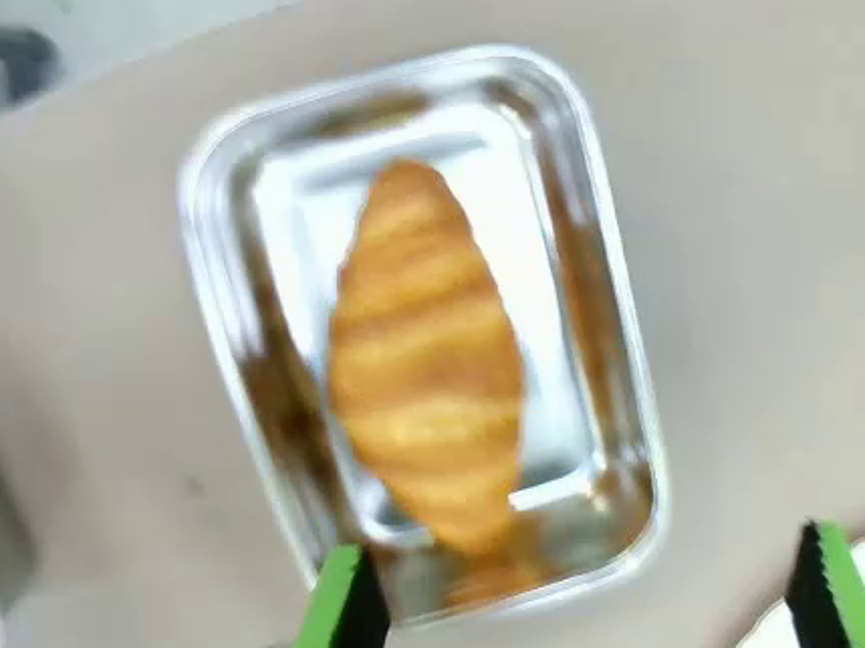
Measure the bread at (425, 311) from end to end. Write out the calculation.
Actual size ≈ 12.7 cm
Edge pixels: (425, 166), (425, 525)
Size in pixels = 525 − 166 = 359 px
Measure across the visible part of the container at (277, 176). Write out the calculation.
Actual size ≈ 13.0 cm
Edge pixels: (231, 391), (629, 296)
Size in pixels = √((629 − 231)² + (391 − 296)²) = 409 px
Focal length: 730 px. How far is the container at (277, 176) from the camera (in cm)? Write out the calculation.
Distance from the camera = focal length × actual size / size in pixels = 730 × 13.0 / 409 = 23.2 cm
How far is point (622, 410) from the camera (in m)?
0.264
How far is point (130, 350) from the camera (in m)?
0.261
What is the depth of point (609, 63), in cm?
26.2
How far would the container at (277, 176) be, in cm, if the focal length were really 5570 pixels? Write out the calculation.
Distance from the camera = focal length × actual size / size in pixels = 5570 × 13.0 / 409 = 177.0 cm
